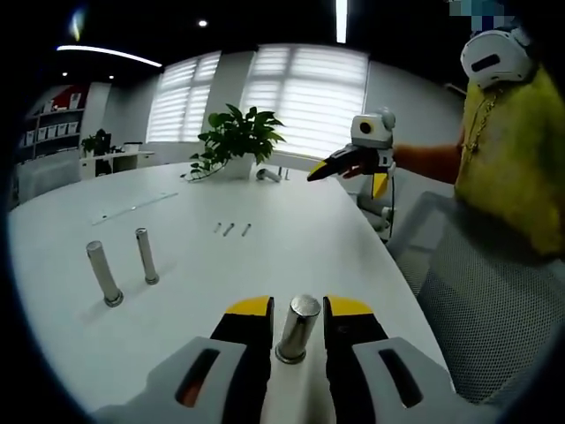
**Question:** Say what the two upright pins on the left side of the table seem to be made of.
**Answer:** Shiny metal

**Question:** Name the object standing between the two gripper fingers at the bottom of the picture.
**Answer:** It is a cylindrical metal pin with a wider rim at its base.

**Question:** Work out how far the point at (332, 122) is from the camera's viewpoint. In inches, please. Number only.
**Answer:** 86.2

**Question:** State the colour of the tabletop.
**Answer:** White

